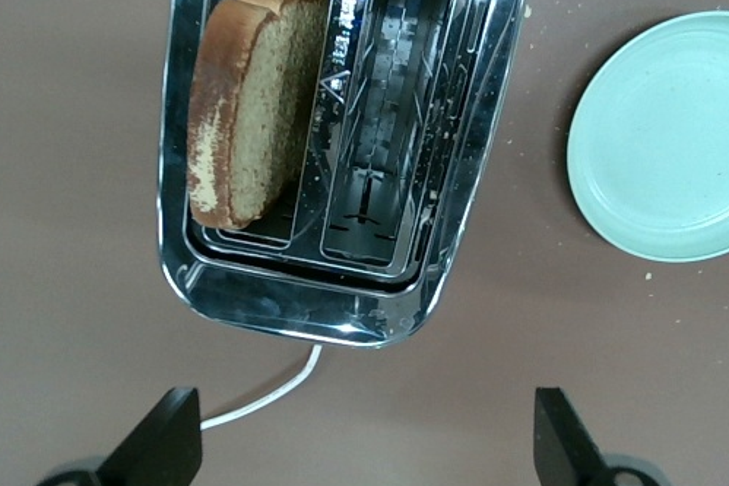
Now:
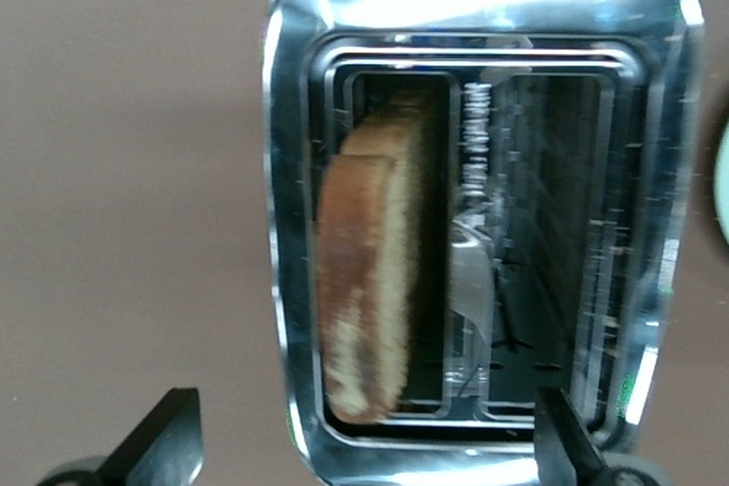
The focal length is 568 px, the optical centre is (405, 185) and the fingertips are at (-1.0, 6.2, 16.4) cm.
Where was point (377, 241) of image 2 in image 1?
[246, 66]
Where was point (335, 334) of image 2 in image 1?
[200, 135]
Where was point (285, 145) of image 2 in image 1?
out of view
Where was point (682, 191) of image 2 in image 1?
[505, 96]
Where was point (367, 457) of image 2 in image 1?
[217, 274]
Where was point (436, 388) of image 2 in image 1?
[287, 231]
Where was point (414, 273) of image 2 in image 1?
[284, 133]
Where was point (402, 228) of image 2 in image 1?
[275, 80]
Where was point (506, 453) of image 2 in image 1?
[333, 291]
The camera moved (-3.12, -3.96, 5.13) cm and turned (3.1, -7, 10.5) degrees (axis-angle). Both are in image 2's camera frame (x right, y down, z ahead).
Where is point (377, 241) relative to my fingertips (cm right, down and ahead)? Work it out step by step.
Same point in image 1: (246, 66)
Lens distortion: small
Without the rotation = (246, 66) rotated by (-3.1, 7, -10.5) degrees = (304, 124)
Shift in y = 124 - 241 = -117 px
Pixels from centre = 124 - 185 = -61 px
Depth = (focal length * move down - pixels from centre * move ahead) / shift = (568 * (-3.96) - (-61) * 5.13) / (-117) = (-2249.28 - (-312.93)) / (-117) = -1936.35 / (-117) = 16.6 cm
Right of the camera = (x - centre x) * depth / focal length = (377 - 405) * 16.6 / 568 = -0.8 cm
Down from the camera = (y - centre y) * depth / focal length = (241 - 185) * 16.6 / 568 = 1.6 cm
Offset = (right, down, depth) - fingertips = (-0.8, 1.6, 16.6) - (-1.0, 6.2, 16.4) = (0.2, -4.6, 0.2) cm
Is that point where the fingertips would close? no
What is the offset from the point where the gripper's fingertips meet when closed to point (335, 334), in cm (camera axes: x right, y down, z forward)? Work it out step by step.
Same point in image 1: (200, 135)
Lens distortion: small
Without the rotation = (200, 135) rotated by (-3.1, 7, -10.5) degrees = (273, 197)
Shift in y = 197 - 334 = -137 px
Pixels from centre = 197 - 185 = 12 px
Depth = (focal length * move down - pixels from centre * move ahead) / shift = (568 * (-3.96) - 12 * 5.13) / (-137) = (-2249.28 - 61.56) / (-137) = -2310.84 / (-137) = 16.9 cm
Right of the camera = (x - centre x) * depth / focal length = (335 - 405) * 16.9 / 568 = -2.1 cm
Down from the camera = (y - centre y) * depth / focal length = (334 - 185) * 16.9 / 568 = 4.4 cm
Offset = (right, down, depth) - fingertips = (-2.1, 4.4, 16.9) - (-1.0, 6.2, 16.4) = (-1.1, -1.8, 0.5) cm
Is that point where the fingertips would close? maybe
